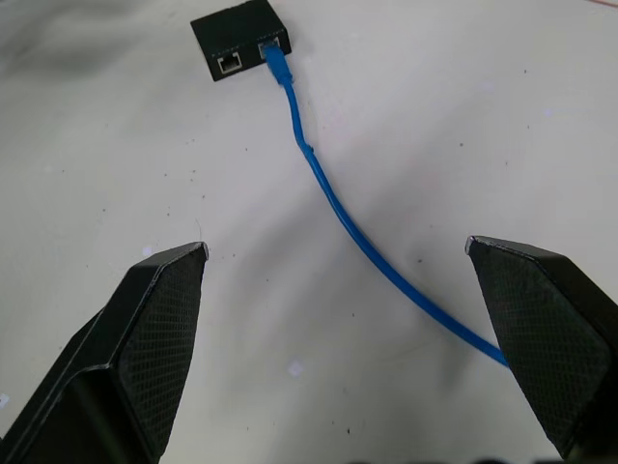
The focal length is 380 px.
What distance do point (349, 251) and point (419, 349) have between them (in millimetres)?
48

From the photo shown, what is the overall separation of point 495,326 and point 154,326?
77 millimetres

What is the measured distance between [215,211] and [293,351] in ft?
0.245

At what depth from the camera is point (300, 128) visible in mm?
193

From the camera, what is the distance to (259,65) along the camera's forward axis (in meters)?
0.222

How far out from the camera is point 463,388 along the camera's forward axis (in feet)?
0.432

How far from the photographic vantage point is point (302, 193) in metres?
0.179

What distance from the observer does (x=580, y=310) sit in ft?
0.207

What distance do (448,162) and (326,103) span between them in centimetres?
7.1

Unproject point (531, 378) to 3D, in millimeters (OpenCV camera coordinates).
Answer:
(47, 30, 77)

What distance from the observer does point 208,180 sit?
0.188 metres

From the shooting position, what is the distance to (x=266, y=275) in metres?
0.162

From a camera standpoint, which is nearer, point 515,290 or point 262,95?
point 515,290

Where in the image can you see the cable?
(329, 198)

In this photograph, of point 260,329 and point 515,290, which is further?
point 260,329

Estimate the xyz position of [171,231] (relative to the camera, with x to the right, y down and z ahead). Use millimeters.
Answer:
(-61, 0, 176)

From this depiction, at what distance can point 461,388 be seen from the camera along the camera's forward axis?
0.132 meters

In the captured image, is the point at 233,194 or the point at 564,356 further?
the point at 233,194
